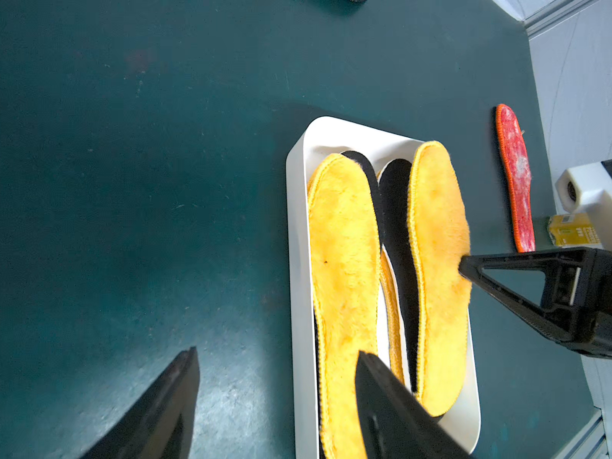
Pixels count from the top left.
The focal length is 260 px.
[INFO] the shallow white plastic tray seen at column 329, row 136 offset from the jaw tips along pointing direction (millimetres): 160
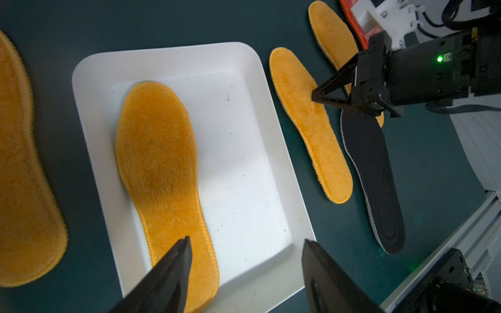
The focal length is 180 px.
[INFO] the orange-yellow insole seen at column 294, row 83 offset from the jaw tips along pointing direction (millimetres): 214
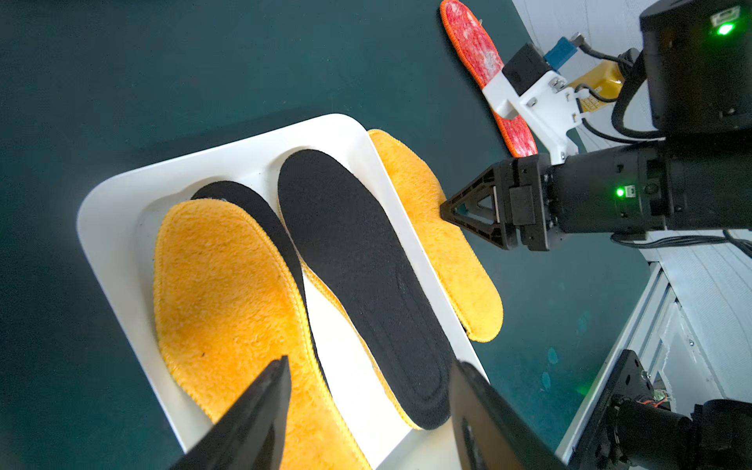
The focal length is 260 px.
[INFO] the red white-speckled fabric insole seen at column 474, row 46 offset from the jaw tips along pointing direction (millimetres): 351
